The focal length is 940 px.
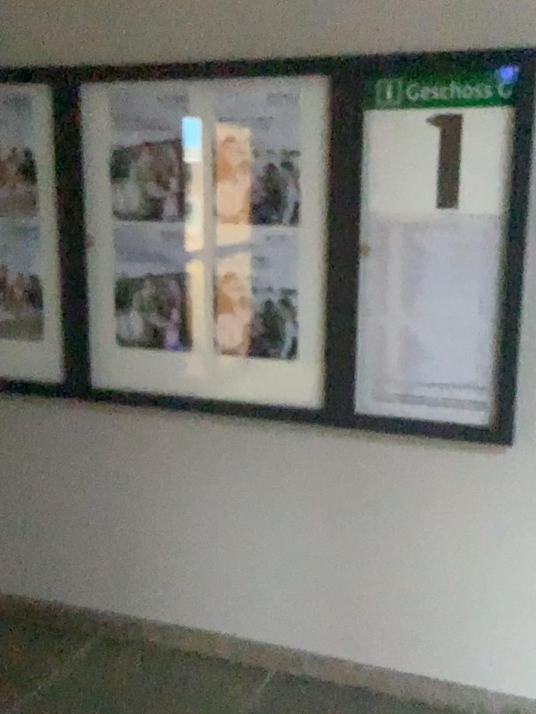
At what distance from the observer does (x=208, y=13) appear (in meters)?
2.93

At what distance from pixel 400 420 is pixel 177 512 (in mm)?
893

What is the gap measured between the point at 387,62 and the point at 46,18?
47.0 inches

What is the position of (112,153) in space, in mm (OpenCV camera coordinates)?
(-518, -676, 3132)

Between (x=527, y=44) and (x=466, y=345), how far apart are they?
872 mm

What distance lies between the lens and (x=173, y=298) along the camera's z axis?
315 cm

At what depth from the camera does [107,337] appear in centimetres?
326

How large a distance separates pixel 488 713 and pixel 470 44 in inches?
79.3

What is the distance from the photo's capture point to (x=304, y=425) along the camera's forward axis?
121 inches

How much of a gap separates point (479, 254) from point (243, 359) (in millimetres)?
834

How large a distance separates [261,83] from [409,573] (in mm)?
1615

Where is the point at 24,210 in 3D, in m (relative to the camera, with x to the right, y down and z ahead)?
(-0.85, -0.51, 3.29)

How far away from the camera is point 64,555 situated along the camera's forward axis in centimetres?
351

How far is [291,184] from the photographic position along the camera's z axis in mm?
2931

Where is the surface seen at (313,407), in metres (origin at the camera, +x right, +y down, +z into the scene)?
(0.15, 0.16, 3.02)

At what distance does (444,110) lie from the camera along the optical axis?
2.73 metres

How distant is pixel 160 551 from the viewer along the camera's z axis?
3356 millimetres

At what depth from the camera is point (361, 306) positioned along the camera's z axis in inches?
114
